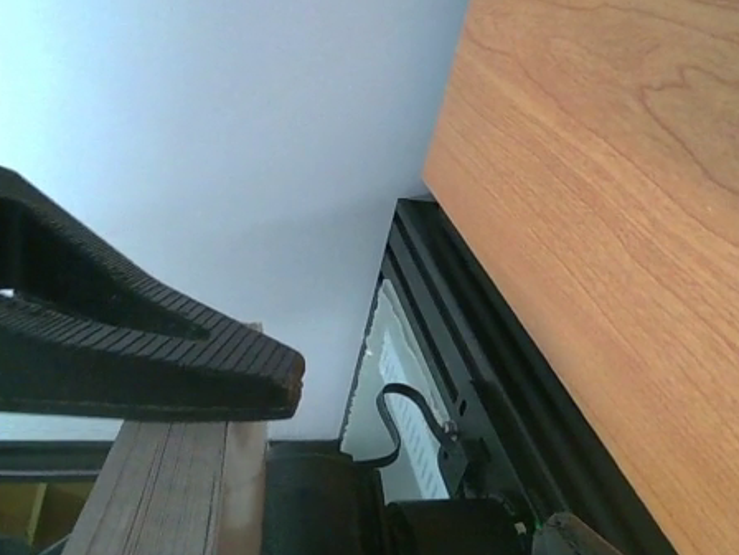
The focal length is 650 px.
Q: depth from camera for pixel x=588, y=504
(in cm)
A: 27.5 centimeters
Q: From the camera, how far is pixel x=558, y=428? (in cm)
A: 30.5 centimeters
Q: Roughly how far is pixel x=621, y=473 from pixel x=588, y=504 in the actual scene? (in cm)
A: 2.9 centimeters
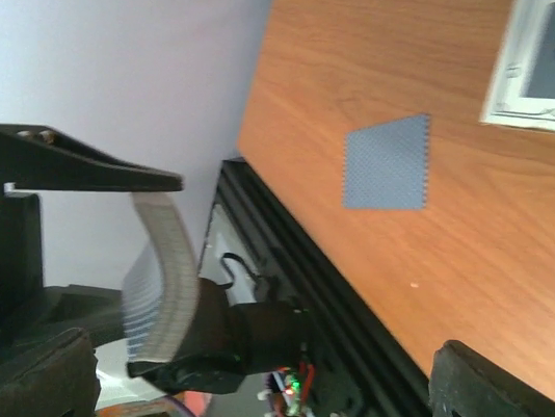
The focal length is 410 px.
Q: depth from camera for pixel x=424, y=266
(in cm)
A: 26.0 centimeters
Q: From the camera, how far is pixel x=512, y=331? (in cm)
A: 20.8 centimeters
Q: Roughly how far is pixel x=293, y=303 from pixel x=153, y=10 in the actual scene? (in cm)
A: 36.9 centimeters
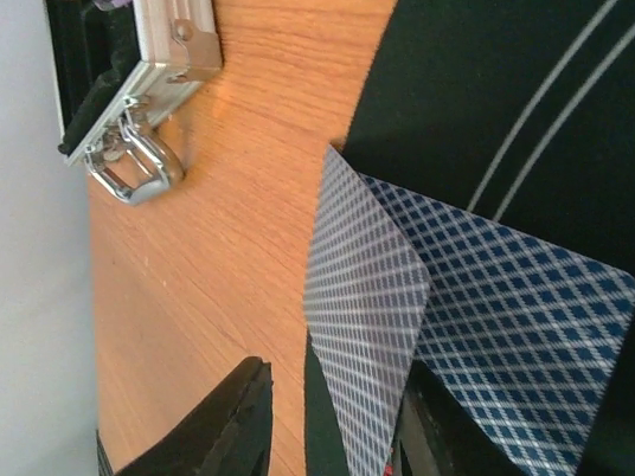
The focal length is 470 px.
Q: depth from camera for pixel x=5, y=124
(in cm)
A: 43.1 centimeters
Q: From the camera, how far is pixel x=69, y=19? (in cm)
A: 31.6 centimeters
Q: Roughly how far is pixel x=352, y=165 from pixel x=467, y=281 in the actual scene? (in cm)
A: 4.9 centimeters
